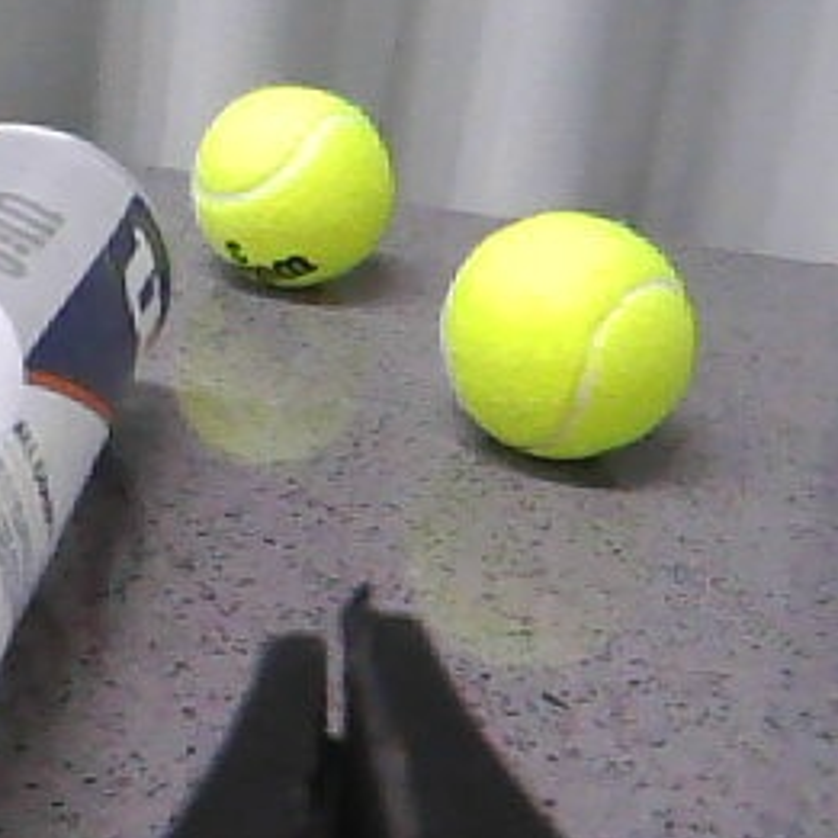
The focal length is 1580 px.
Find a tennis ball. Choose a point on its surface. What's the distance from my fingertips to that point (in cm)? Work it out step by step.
Where the fingertips would meet: pixel (357, 743), depth ≈ 11.7 cm
Tennis ball: pixel (566, 313), depth ≈ 40.1 cm
Ahead = object depth - fingertip depth = 40.1 - 11.7 = 28.4 cm
Right of the fingertips ≈ 6.0 cm
Down from the fingertips ≈ -3.1 cm
Total distance = √(ahead² + right² + down²) = √(28.4² + 6.0² + (-3.1)²) = 29.2 cm
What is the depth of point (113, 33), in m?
0.677
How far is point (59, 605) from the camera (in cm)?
32.6
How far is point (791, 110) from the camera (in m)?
0.664
